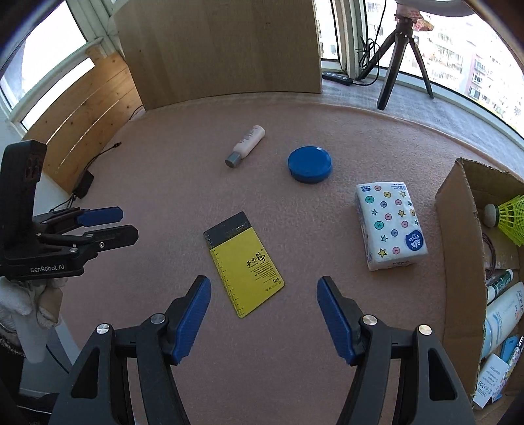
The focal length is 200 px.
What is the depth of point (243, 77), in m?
0.335
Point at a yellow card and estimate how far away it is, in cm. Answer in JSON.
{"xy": [246, 268], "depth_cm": 18.5}
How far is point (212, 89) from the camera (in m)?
0.382
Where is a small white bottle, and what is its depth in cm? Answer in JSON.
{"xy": [246, 146], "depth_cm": 24.6}
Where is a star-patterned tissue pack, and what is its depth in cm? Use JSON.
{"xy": [389, 225], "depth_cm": 14.2}
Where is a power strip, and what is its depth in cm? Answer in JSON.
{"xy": [337, 78], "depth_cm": 31.6}
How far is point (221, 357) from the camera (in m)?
0.151
